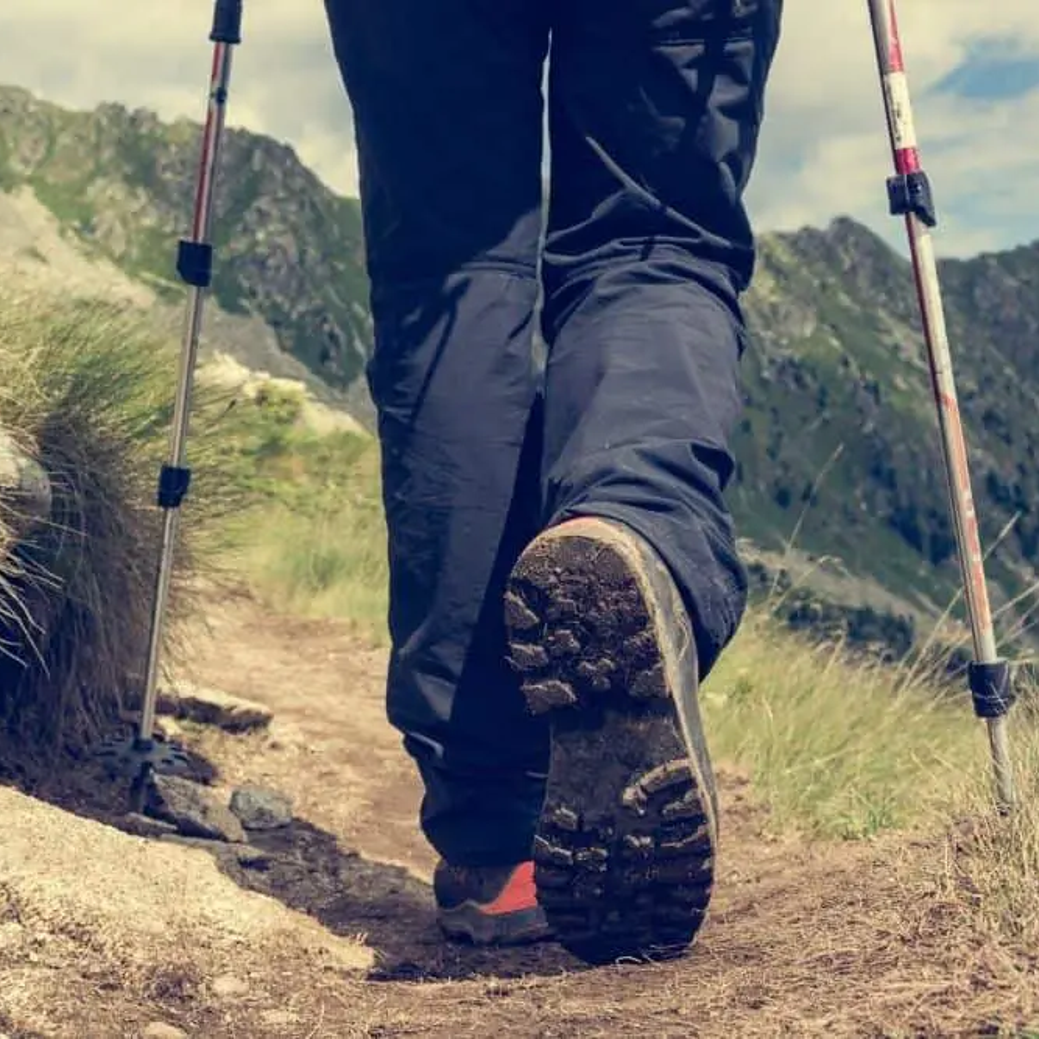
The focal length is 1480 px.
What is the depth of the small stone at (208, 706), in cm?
450.0
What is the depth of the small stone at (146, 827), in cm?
349.0
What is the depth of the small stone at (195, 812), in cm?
362.9
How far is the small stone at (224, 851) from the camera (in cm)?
331.8
